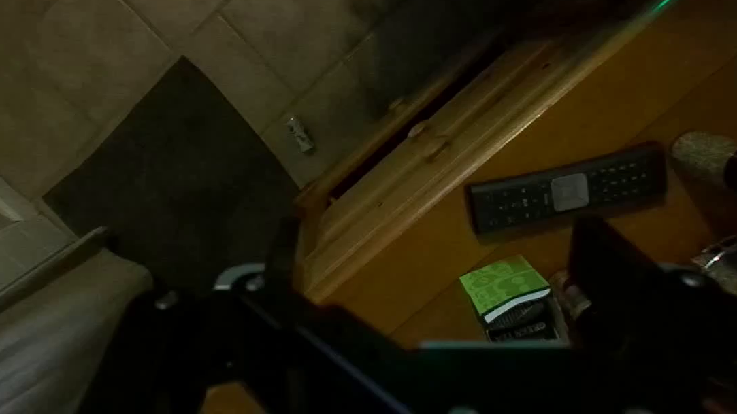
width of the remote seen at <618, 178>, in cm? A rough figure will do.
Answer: It's about 4 centimetres across.
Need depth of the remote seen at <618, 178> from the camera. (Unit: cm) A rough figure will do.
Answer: Depth: 48 centimetres.
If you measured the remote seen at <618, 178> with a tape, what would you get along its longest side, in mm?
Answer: close to 189 millimetres
